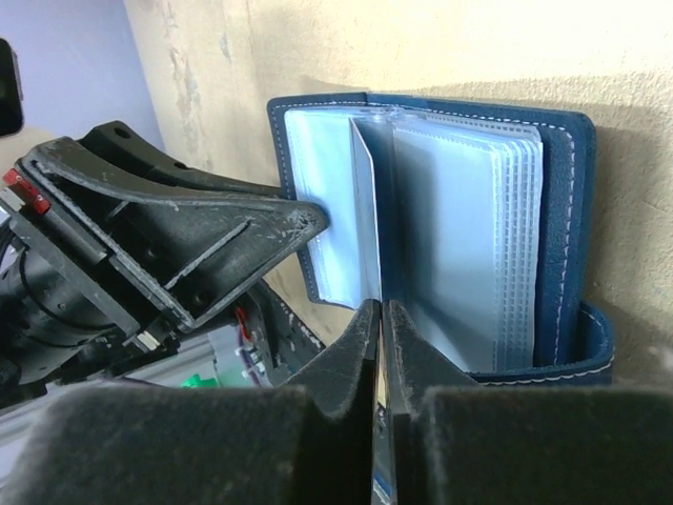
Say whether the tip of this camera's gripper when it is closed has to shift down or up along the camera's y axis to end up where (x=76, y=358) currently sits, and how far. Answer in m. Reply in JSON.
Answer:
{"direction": "down", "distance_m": 0.065}

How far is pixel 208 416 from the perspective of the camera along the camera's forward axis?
0.111 ft

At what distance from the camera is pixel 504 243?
0.109 metres

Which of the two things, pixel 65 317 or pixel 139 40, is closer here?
pixel 65 317

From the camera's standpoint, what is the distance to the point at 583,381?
9.5cm

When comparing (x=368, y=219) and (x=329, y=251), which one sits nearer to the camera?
(x=368, y=219)

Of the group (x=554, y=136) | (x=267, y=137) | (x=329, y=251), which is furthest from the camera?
(x=267, y=137)

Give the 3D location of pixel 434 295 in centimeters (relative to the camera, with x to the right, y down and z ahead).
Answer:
(3.2, 1.4, 14.7)

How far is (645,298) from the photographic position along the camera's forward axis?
3.79 inches

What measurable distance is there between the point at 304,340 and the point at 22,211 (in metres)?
0.187

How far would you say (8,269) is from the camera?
24.6 centimetres

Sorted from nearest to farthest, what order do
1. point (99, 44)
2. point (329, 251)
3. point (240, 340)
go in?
point (329, 251)
point (240, 340)
point (99, 44)

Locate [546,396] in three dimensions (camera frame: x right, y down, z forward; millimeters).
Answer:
(16, 11, 32)

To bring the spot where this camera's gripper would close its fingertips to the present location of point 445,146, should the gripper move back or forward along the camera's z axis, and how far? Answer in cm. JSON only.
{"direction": "back", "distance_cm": 2.8}

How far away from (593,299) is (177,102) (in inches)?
17.68

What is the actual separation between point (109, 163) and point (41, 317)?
0.082 meters

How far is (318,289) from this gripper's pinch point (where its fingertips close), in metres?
0.084

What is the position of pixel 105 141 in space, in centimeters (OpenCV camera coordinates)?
(-10.9, -5.3, 22.9)

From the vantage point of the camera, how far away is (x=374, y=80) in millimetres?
164

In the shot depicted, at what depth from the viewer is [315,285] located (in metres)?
0.229

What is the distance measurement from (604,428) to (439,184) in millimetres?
104

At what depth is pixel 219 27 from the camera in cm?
29.1

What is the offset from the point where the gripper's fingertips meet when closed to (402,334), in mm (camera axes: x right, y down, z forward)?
(1, 2, -42)

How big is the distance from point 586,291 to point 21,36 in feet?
2.125

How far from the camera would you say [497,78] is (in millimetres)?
115

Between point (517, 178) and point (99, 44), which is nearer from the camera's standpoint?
point (517, 178)

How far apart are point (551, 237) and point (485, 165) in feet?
0.076
